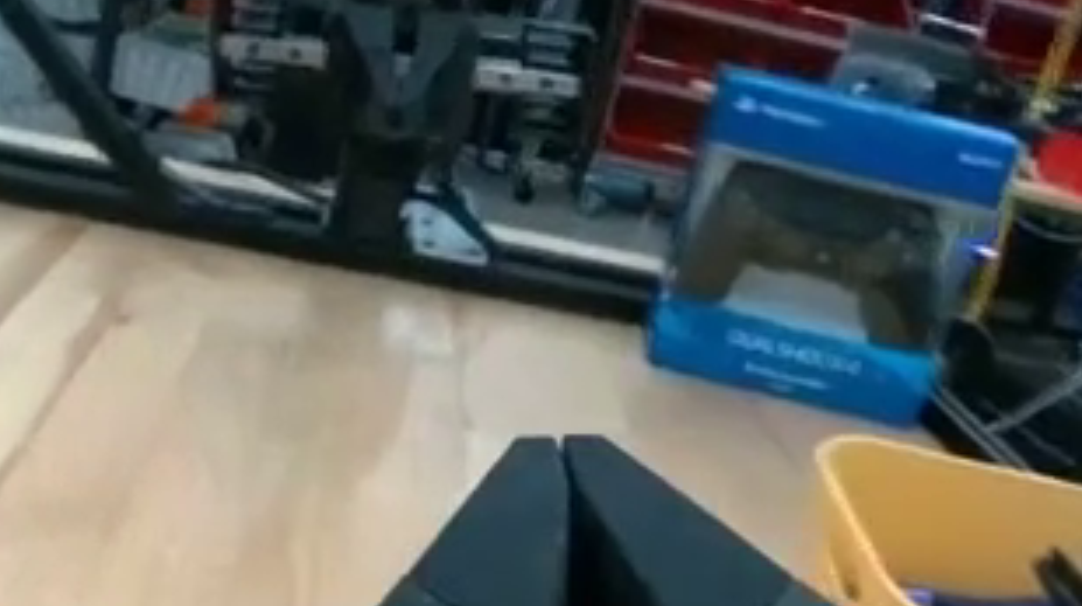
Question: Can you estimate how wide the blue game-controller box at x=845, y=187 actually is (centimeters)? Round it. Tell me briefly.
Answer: Probably around 17 cm.

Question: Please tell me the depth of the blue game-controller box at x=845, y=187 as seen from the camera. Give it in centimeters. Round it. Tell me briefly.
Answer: About 66 cm from the camera.

